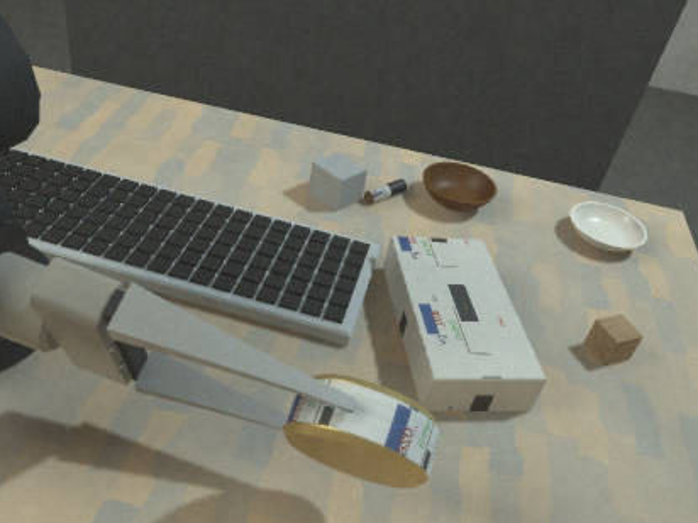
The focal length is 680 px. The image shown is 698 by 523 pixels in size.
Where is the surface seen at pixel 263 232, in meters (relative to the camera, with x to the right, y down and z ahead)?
(-0.078, -0.026, 0.620)

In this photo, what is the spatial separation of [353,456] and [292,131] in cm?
52.6

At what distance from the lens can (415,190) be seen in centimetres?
75.1

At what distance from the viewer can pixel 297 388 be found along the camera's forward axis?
1.093 ft

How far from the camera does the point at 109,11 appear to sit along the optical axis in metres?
1.151

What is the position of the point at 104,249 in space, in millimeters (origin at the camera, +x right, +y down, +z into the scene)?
(-205, -10, 568)

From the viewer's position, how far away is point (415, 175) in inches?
30.57

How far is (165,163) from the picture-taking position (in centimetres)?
71.5

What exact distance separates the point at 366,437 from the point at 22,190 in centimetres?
44.1

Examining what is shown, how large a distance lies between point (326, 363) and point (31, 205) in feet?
0.984

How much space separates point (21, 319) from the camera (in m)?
0.358

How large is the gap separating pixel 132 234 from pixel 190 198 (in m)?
0.073

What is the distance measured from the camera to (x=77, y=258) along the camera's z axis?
0.559 metres

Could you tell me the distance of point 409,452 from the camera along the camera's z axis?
0.343 meters

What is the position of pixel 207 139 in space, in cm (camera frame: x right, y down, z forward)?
(-15.8, -13.5, 76.6)

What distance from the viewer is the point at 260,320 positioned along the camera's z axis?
55.2cm
